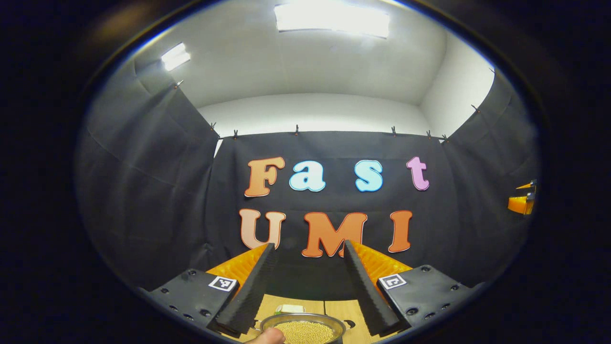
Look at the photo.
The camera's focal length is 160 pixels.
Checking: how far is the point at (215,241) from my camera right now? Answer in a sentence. It's 58.7 cm away.
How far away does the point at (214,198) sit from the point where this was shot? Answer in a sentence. The depth is 64.0 cm.
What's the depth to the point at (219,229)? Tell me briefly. Roughly 60.7 cm.
